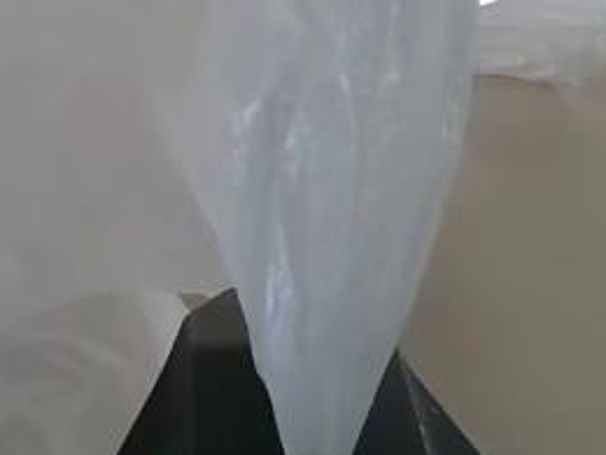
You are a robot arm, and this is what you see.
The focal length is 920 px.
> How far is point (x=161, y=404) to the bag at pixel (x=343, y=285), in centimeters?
about 1.6 centimeters
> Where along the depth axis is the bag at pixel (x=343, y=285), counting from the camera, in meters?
about 0.070 meters
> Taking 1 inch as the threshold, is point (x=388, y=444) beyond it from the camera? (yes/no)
yes
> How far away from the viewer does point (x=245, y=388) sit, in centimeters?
about 6.7 centimeters
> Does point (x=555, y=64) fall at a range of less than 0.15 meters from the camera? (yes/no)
no
